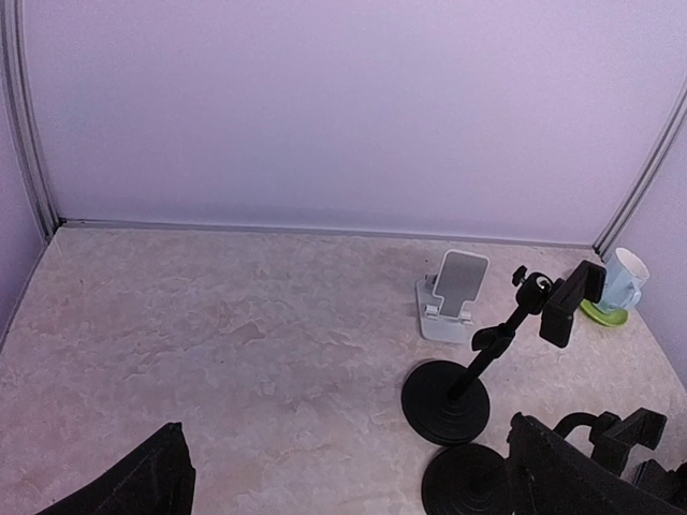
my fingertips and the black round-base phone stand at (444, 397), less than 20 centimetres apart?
No.
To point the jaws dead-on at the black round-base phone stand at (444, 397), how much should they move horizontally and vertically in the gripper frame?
Right by 11.7 centimetres and down by 24.0 centimetres.
